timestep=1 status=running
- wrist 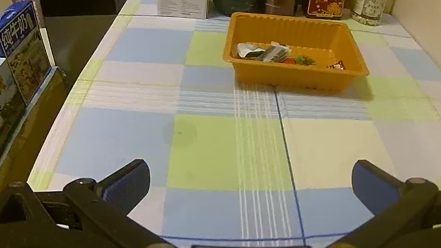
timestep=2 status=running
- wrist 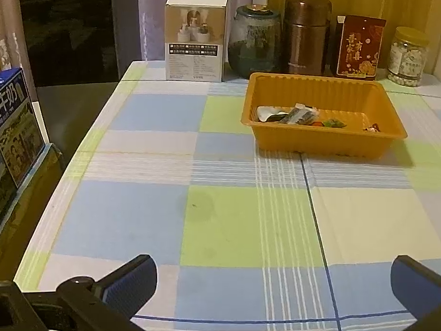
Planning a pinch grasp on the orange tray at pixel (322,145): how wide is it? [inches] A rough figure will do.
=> roughly 11 inches
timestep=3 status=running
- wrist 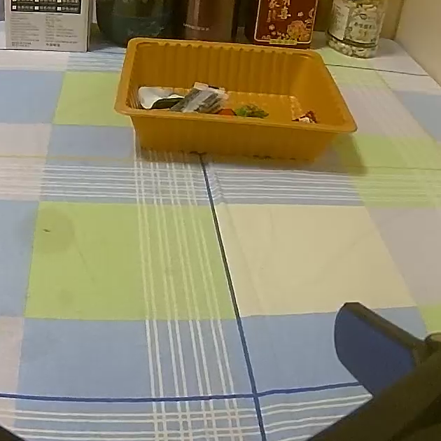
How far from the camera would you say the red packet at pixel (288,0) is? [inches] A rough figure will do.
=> roughly 32 inches
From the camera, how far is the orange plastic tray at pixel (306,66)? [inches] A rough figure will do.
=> roughly 28 inches
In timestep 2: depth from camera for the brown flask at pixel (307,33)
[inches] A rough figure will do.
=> roughly 31 inches
